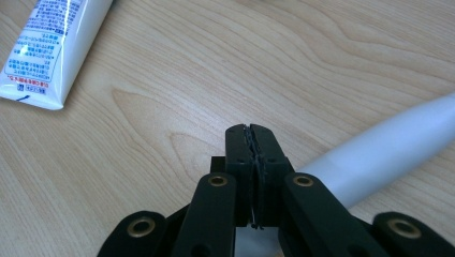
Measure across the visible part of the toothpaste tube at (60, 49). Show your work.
Actual span ≈ 4.4 cm
Edge pixels: (22, 32), (83, 60)
Span in the image = √((83 − 22)² + (60 − 32)²) = 67 px
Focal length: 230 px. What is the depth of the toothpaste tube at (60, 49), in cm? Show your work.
Depth = focal length × actual span ÷ span in the image = 230 × 4.4 ÷ 67 = 15.1 cm
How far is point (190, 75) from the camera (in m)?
0.153
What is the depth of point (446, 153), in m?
0.113
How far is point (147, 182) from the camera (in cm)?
12.7
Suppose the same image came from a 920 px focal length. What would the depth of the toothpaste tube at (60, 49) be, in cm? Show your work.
Depth = focal length × actual span ÷ span in the image = 920 × 4.4 ÷ 67 = 60.4 cm
